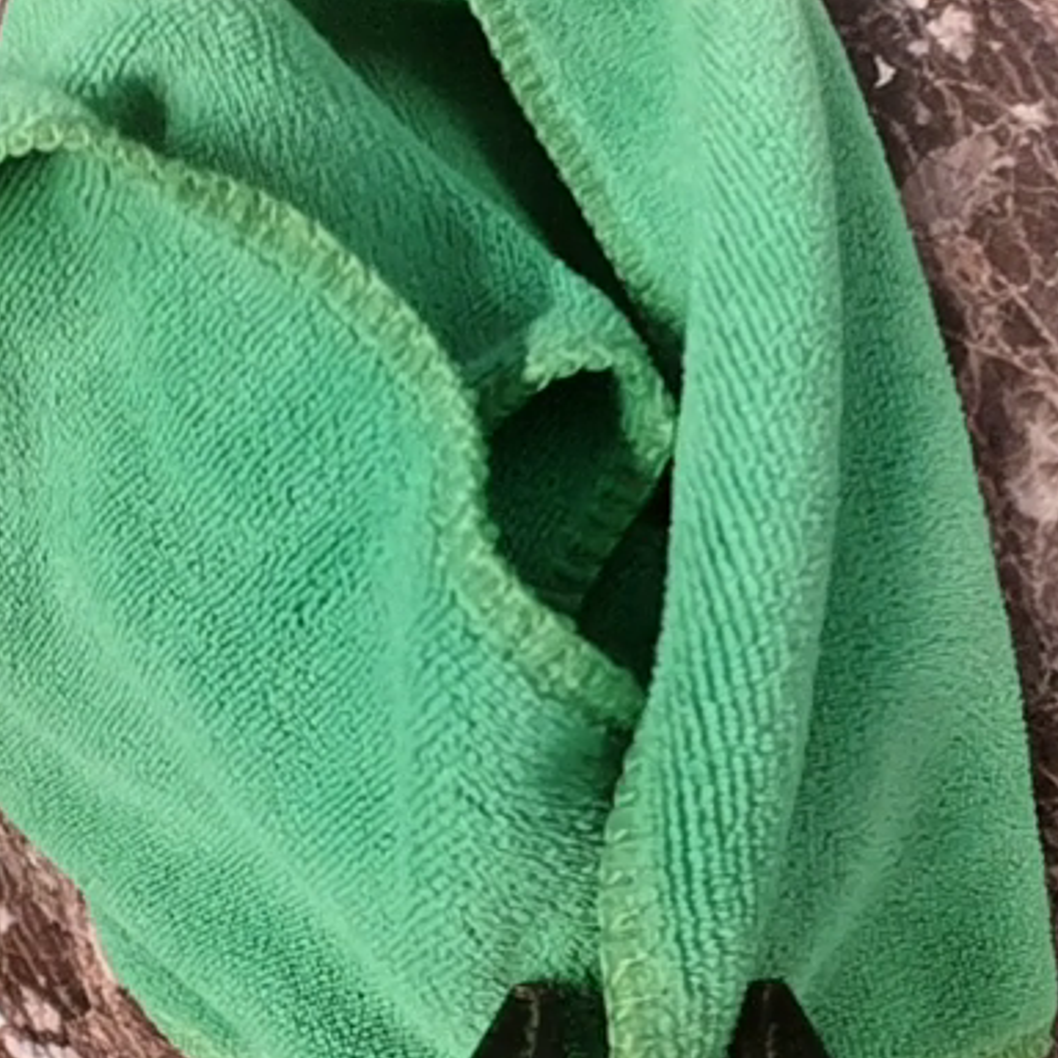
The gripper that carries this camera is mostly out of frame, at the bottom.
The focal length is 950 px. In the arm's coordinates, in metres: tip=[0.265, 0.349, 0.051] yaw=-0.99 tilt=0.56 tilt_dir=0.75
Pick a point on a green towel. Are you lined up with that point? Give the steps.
Green towel: pixel (263, 348)
Where the gripper would land: (647, 1024)
Error right in the image: about -0.042 m
Error up in the image: about 0.073 m
Image right, in the arm's axes = (cos(yaw), sin(yaw)) = (cos(-0.99), sin(-0.99)) = (0.549, -0.836)
Image up, in the arm's axes = (-sin(yaw), cos(yaw)) = (0.836, 0.549)
Move = error right * image right + error up * image up = -0.042 * (0.549, -0.836) + 0.073 * (0.836, 0.549) = (0.038, 0.075) m
New position = tip + move = (0.265, 0.349) + (0.038, 0.075) = (0.303, 0.424) m
Distance to move = sqrt(0.038^2 + 0.075^2) = 0.084 m
Lined up (within 0.02 m)? 0.084 >= 0.02, so no
